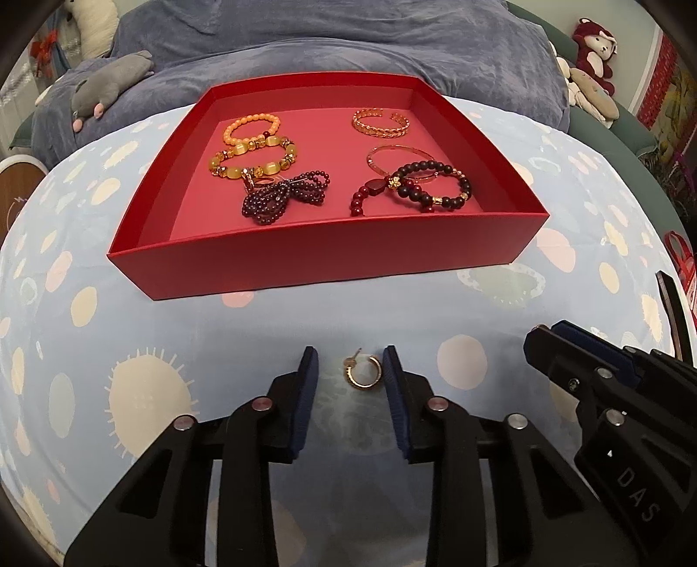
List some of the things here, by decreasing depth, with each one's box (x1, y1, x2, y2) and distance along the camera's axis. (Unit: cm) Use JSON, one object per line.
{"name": "gold bangle", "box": [352, 108, 409, 138], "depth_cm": 24.5}
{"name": "gold bangle", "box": [223, 113, 280, 146], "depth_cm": 21.4}
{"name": "gold bangle", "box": [209, 136, 297, 180], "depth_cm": 18.9}
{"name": "dark red bead bracelet", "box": [350, 161, 471, 216], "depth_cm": 17.1}
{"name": "black bead bracelet", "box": [242, 169, 330, 225], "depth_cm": 16.6}
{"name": "red box", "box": [108, 72, 548, 299], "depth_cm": 16.0}
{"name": "gold hoop earring", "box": [343, 348, 382, 390], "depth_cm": 12.5}

